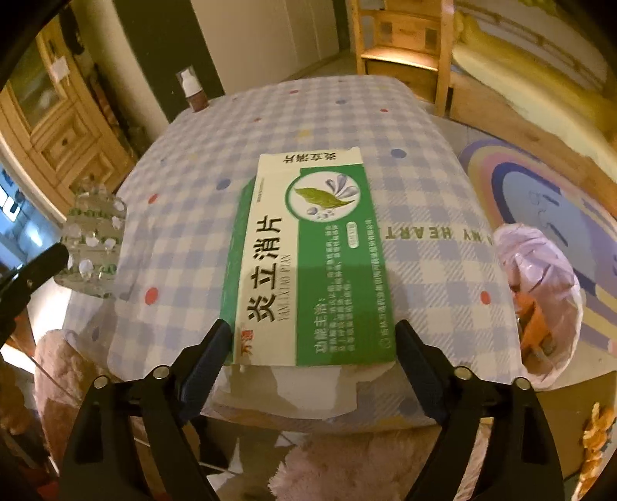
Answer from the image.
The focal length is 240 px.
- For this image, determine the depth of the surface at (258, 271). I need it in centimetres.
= 13.0
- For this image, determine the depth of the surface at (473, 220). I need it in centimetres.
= 15.0
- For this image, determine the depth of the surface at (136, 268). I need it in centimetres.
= 17.2
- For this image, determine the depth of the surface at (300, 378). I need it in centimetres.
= 11.2
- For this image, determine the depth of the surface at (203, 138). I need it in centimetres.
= 26.7
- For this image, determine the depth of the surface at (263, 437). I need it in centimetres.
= 44.1
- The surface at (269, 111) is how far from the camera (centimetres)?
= 27.3
